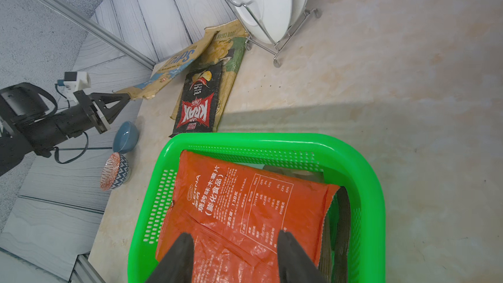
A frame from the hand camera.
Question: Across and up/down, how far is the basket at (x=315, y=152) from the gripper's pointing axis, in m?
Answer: Right by 0.090 meters; down by 0.039 meters

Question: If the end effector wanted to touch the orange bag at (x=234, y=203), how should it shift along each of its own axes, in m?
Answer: Left by 0.003 meters; down by 0.117 meters; forward by 0.128 meters

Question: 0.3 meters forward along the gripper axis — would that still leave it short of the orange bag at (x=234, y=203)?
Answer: No

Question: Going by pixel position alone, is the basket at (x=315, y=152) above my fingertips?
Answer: Yes

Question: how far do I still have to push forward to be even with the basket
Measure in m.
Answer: 0.124 meters

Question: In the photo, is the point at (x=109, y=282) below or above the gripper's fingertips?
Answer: Below

